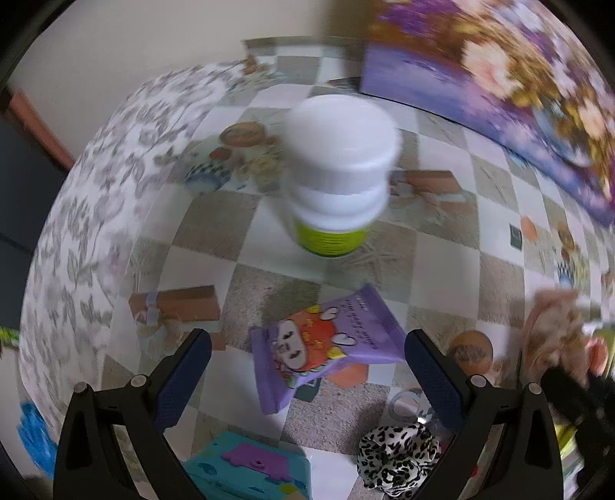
Prompt: need distance the purple packet at pixel (323, 342) to the spot at pixel (160, 354)
Response: 13.7 cm

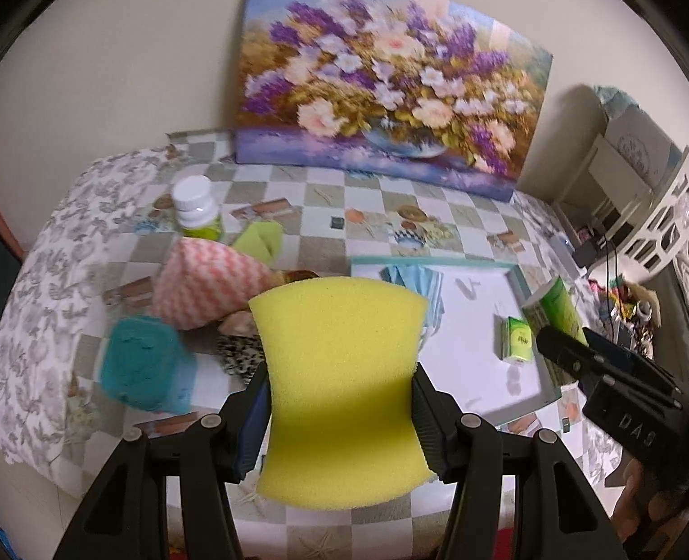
Prompt: need distance the white-capped bottle at pixel (197, 209) to the flower painting at pixel (384, 87)
Response: 36.5 cm

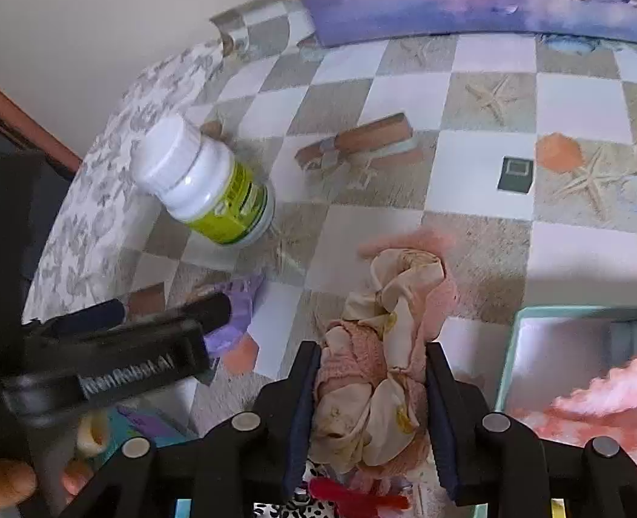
Prompt: need distance the pink scrunchie at pixel (387, 360) to the box at pixel (516, 343)
Response: 7.8 cm

